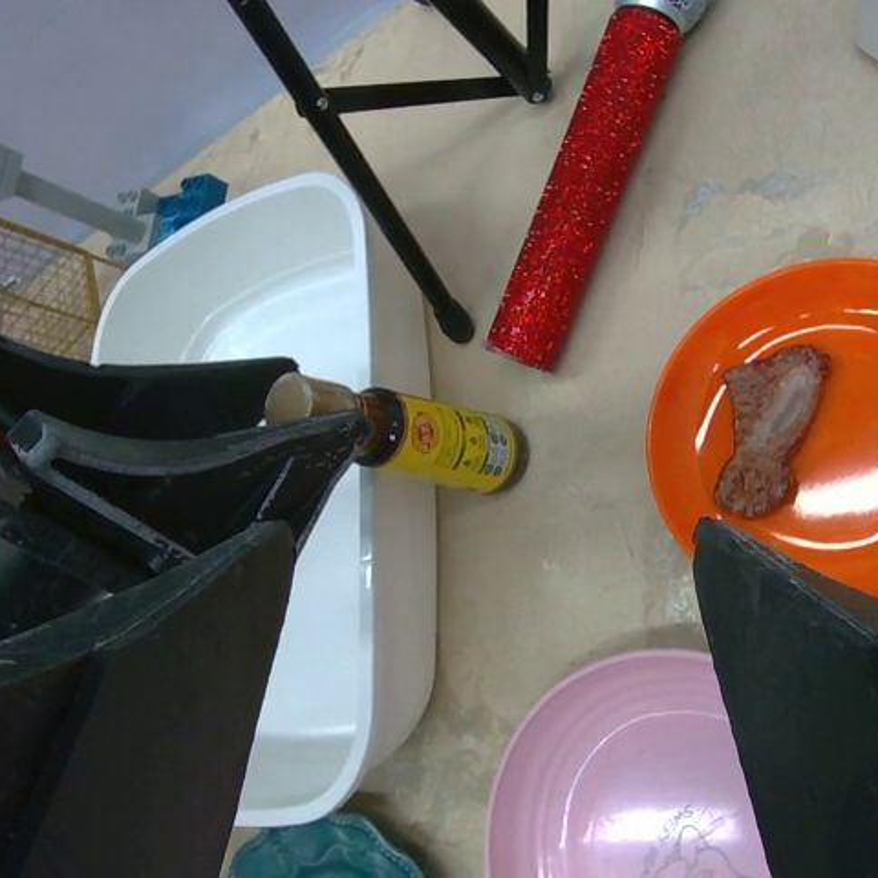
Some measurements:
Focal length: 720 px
> In a mirrored, selfie-style preview of this shot, which way from the bottle located at (450,447) is the red glitter microphone: left or right?
Left.
> Would pulling the red glitter microphone toward the bottle located at (450,447) mean dragging it to the right in the image?
No.
> Sorting by position in the frame with the lowest in the image listed first, which of the bottle located at (450,447) or the red glitter microphone comes first?
The bottle.
> If a horizontal line swept down the image from its top edge, which would it touch first, the bottle located at (450,447) or the red glitter microphone?
The red glitter microphone.
